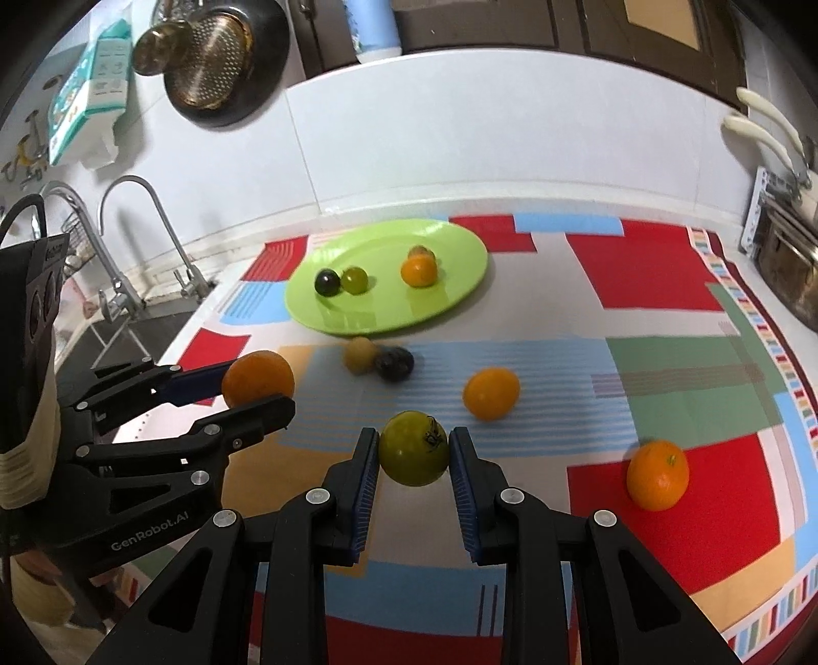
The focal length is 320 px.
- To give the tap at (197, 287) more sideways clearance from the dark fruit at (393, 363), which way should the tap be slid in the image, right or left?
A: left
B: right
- A
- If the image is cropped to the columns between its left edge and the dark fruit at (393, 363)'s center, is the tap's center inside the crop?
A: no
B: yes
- B
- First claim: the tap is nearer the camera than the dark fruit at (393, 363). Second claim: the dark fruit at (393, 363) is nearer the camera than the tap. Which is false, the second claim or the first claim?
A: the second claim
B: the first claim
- B
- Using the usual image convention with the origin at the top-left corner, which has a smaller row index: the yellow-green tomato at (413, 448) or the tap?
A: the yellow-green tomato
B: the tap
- B
